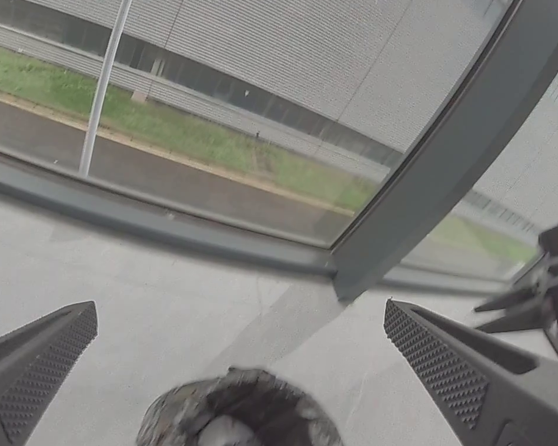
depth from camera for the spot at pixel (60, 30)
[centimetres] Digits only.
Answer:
39.3
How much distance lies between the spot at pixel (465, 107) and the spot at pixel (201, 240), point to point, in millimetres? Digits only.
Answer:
722
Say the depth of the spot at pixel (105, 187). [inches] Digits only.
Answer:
26.5
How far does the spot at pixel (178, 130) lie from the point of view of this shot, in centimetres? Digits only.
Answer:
60.0
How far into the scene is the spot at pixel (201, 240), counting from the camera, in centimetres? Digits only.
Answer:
75.0
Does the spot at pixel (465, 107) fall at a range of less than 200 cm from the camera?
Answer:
yes
